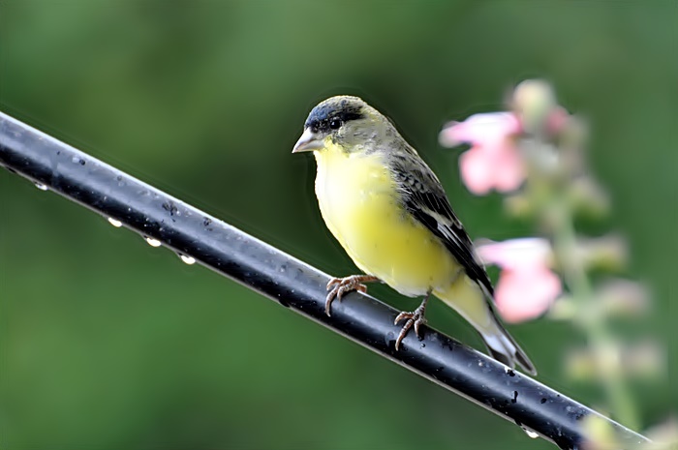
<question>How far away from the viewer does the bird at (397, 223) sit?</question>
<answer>42.6 cm</answer>
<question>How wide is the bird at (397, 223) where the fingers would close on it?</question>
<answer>4.3 cm</answer>
